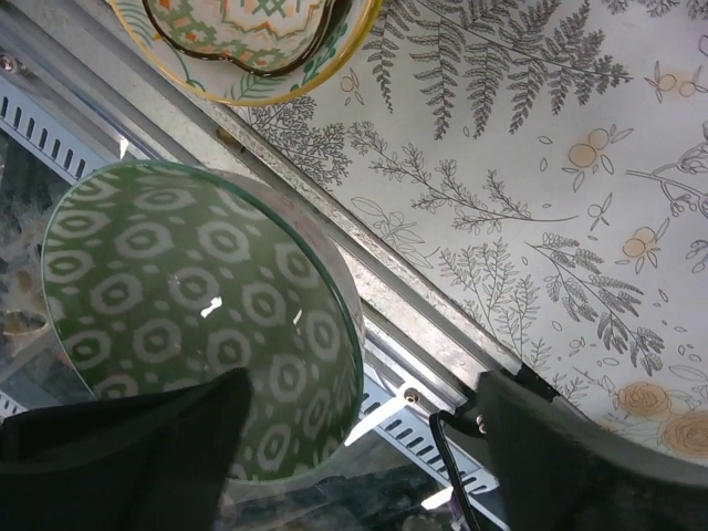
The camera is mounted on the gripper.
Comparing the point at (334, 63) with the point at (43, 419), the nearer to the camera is the point at (43, 419).
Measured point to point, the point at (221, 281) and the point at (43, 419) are 0.15 metres apart.
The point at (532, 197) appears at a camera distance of 0.23 metres.
